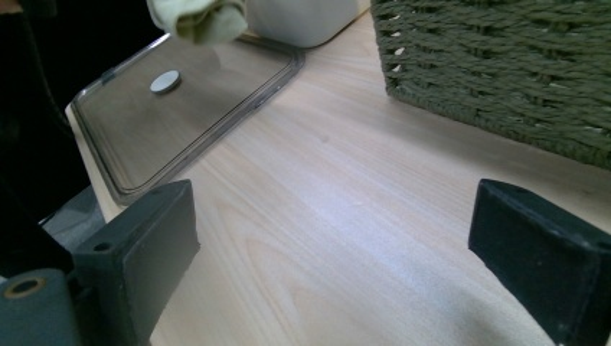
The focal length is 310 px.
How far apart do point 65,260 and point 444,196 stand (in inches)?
19.95

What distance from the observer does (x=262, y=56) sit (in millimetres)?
310

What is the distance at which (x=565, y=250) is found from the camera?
0.061 metres

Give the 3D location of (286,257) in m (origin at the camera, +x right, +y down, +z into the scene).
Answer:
(-0.009, 0.044, 0.163)

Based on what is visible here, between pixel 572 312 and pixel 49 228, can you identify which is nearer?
pixel 572 312

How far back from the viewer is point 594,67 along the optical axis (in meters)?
0.112

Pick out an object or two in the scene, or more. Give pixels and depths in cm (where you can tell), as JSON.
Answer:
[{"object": "round knob", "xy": [164, 81], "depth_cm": 34.7}, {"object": "big green woven basket", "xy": [503, 65], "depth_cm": 13.5}, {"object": "pale sock", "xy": [198, 18], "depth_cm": 20.2}, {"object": "clear lid", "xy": [186, 108]}]

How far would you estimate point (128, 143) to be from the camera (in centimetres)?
29.8

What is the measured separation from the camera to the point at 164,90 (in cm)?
33.7

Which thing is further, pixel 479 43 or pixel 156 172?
pixel 156 172

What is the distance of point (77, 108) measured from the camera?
403 mm

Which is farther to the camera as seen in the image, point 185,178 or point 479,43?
point 185,178

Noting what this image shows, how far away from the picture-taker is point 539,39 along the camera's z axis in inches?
4.67

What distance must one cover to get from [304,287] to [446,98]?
0.126 meters

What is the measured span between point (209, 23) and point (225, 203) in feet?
0.395

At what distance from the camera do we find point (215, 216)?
0.199m

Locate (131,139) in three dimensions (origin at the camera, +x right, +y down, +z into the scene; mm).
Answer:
(-167, -33, 301)
